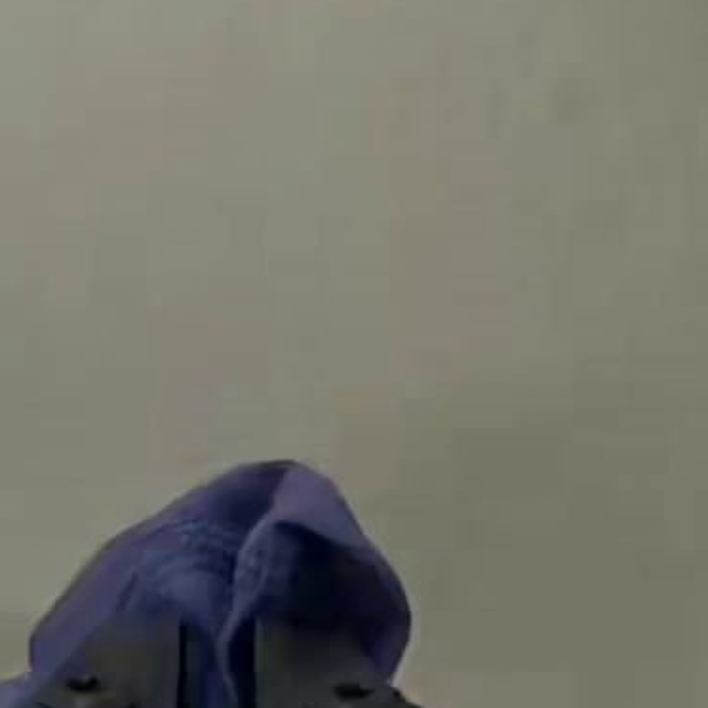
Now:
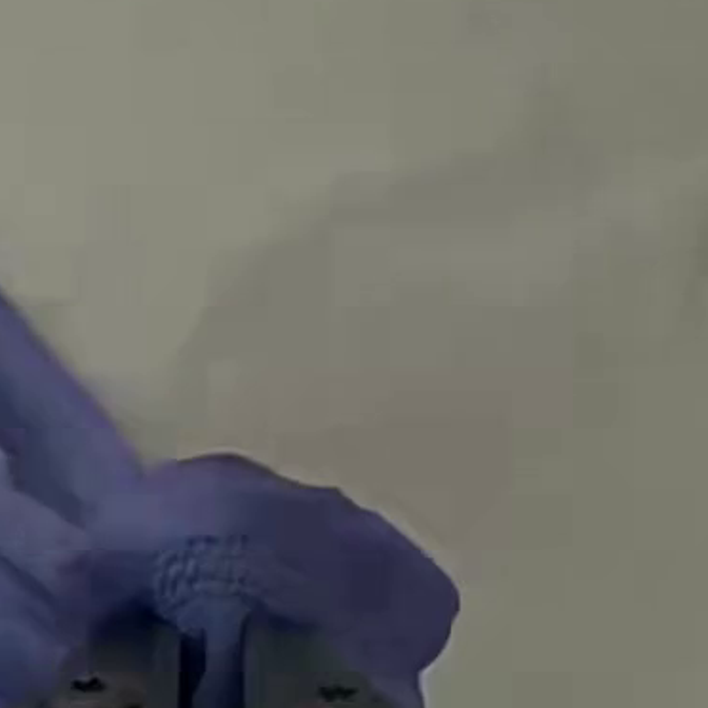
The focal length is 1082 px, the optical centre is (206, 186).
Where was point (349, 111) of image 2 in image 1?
out of view
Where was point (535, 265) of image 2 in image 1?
out of view
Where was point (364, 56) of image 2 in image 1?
[559, 675]
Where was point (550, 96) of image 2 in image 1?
out of view
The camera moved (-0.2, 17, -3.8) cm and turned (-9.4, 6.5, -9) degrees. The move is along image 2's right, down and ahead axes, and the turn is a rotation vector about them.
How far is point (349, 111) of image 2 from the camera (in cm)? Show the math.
Match in image 1: out of view, so can't triangulate
Depth ≈ 37.9 cm
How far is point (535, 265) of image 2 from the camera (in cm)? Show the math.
Match in image 1: out of view, so can't triangulate
Depth ≈ 32.8 cm
